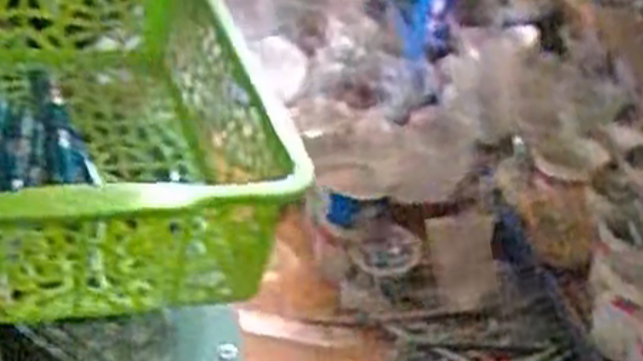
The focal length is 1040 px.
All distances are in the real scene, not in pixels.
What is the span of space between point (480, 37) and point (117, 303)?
199.7cm

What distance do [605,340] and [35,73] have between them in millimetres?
1117

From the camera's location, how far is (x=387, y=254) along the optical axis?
1.796 meters

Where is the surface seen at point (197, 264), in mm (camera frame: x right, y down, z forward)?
(-62, 42, 516)

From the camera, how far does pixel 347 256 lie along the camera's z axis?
71.36 inches

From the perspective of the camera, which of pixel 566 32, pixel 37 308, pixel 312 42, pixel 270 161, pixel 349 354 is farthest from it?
pixel 312 42

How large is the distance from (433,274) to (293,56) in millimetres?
956

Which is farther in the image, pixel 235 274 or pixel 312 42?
pixel 312 42

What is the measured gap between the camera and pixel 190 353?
616 millimetres

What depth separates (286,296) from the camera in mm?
1876

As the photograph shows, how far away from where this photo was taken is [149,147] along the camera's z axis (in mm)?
623

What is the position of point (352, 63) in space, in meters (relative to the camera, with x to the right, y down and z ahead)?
(0.071, -0.271, 2.414)

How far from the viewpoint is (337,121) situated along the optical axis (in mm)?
2046

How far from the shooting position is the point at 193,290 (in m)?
0.516

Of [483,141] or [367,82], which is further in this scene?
[367,82]

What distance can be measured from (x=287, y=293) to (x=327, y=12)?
1.162 m

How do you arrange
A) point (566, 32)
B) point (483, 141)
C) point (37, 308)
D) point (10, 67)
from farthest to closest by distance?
point (566, 32) > point (483, 141) > point (10, 67) > point (37, 308)

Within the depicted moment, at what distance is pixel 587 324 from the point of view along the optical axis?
1.630 m

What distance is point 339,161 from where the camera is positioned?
1948 mm

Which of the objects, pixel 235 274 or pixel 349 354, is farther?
pixel 349 354

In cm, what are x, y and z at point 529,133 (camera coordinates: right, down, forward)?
(37.1, -8.4, 187.6)

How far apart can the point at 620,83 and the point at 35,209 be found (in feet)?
5.866

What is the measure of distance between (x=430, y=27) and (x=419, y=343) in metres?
1.008
